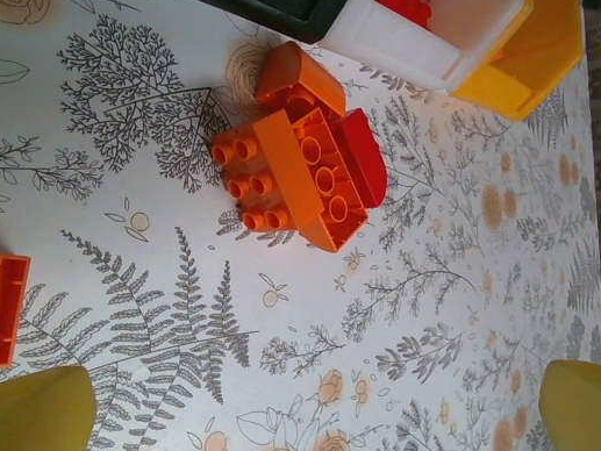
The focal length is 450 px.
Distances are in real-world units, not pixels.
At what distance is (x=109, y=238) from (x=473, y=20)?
0.239m

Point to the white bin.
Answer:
(456,20)

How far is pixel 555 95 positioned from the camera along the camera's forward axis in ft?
1.740

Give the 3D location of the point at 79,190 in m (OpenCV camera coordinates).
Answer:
(-0.079, -0.013, 0.162)

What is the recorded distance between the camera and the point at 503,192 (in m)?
0.413

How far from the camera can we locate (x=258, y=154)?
18.2 centimetres

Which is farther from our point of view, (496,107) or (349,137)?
(496,107)

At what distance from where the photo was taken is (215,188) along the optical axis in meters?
0.201

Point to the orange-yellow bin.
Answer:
[526, 55]

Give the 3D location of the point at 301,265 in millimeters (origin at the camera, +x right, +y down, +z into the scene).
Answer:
(1, 21, 234)

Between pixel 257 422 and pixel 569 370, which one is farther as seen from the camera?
pixel 257 422

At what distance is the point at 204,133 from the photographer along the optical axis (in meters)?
0.198

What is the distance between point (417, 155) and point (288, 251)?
13.8cm

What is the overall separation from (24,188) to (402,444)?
25.6 cm

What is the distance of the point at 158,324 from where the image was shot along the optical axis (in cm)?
18.0

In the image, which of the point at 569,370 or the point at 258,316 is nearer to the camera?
the point at 569,370

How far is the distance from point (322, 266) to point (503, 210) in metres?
0.243

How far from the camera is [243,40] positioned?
21.4 centimetres

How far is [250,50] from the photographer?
0.217 m
